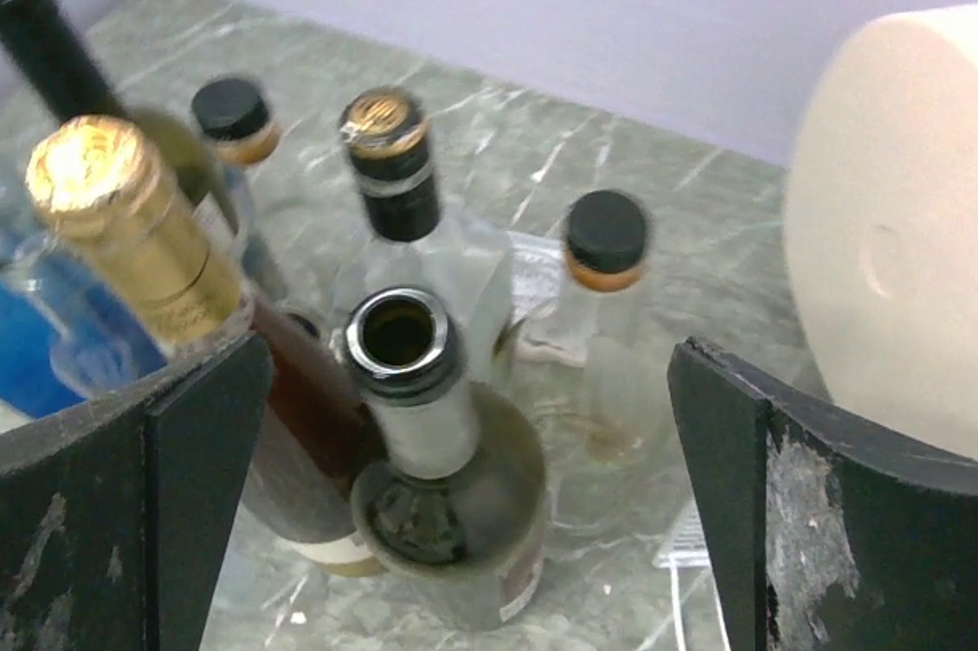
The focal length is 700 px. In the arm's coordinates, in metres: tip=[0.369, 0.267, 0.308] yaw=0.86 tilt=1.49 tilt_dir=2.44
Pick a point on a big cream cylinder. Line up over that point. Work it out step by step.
Big cream cylinder: pixel (975, 193)
Going straight down, the gripper lands at: (490, 500)
Error right in the picture ≈ 0.196 m
Error up in the picture ≈ 0.117 m
Picture right, in the arm's axes = (cos(yaw), sin(yaw)) = (cos(0.86), sin(0.86)) = (0.652, 0.758)
Picture up, in the arm's axes = (-sin(yaw), cos(yaw)) = (-0.758, 0.652)
Move = error right * picture right + error up * picture up = 0.196 * (0.652, 0.758) + 0.117 * (-0.758, 0.652) = (0.039, 0.225) m
Target = tip + move = (0.369, 0.267) + (0.039, 0.225) = (0.408, 0.492) m
Length of the move = sqrt(0.039^2 + 0.225^2) = 0.228 m
Already lined up (within 0.02 m)? 0.228 >= 0.02, so no
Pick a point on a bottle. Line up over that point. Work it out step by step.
Bottle: pixel (446, 502)
Going straight down, the gripper lands at: (490, 500)
Error right in the picture ≈ -0.014 m
Error up in the picture ≈ -0.002 m
Picture right, in the arm's axes = (cos(yaw), sin(yaw)) = (cos(0.86), sin(0.86)) = (0.652, 0.758)
Picture up, in the arm's axes = (-sin(yaw), cos(yaw)) = (-0.758, 0.652)
Move = error right * picture right + error up * picture up = -0.014 * (0.652, 0.758) + (-0.002) * (-0.758, 0.652) = (-0.008, -0.012) m
Target = tip + move = (0.369, 0.267) + (-0.008, -0.012) = (0.361, 0.255) m
Length of the move = sqrt((-0.008)^2 + (-0.012)^2) = 0.014 m
Already lined up (within 0.02 m)? 0.014 < 0.02, so yes
